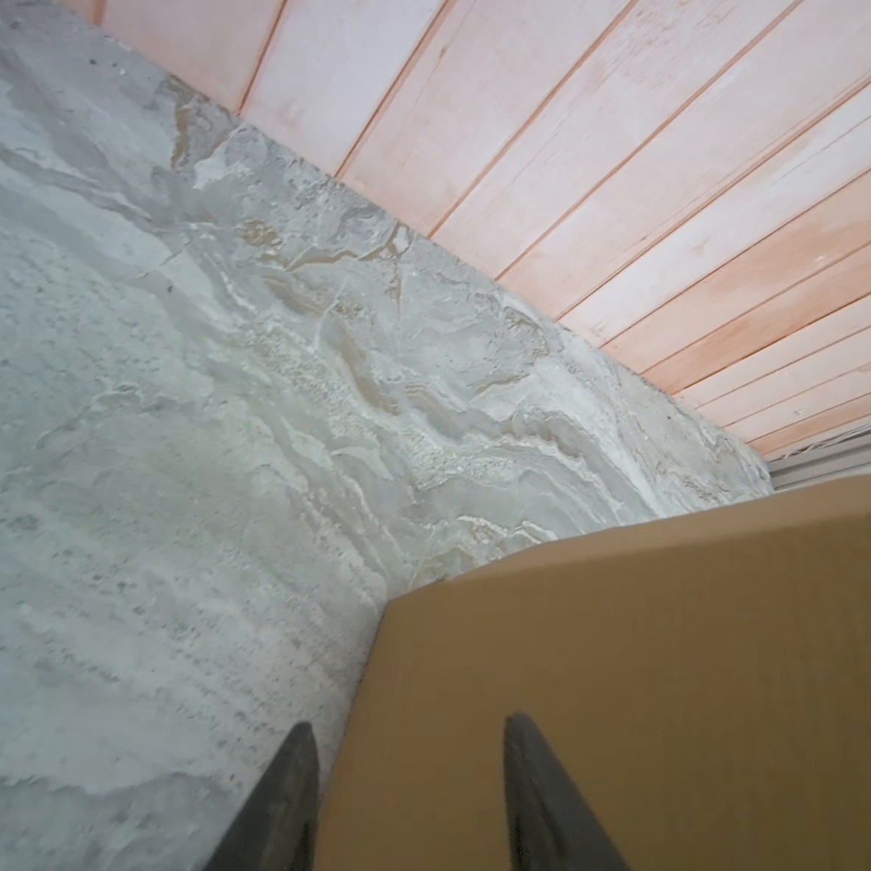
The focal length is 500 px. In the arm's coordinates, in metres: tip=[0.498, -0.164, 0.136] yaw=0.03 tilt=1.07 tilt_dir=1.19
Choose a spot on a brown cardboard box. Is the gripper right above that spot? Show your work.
Brown cardboard box: at (823, 682)
Going straight down, the gripper lands at: (205, 742)
Gap right in the picture: about 0.059 m
Gap up in the picture: about 0.010 m
Picture right, in the arm's axes = (cos(yaw), sin(yaw)) = (cos(0.03), sin(0.03)) = (1.000, 0.030)
Picture up, in the arm's axes = (-sin(yaw), cos(yaw)) = (-0.030, 1.000)
Move = gap right * picture right + gap up * picture up = 0.059 * (1.000, 0.030) + 0.010 * (-0.030, 1.000) = (0.059, 0.012) m
New position = tip + move = (0.498, -0.164) + (0.059, 0.012) = (0.557, -0.152) m
Length of the move = sqrt(0.059^2 + 0.012^2) = 0.060 m
Lined up (within 0.02 m)? 0.060 >= 0.02, so no
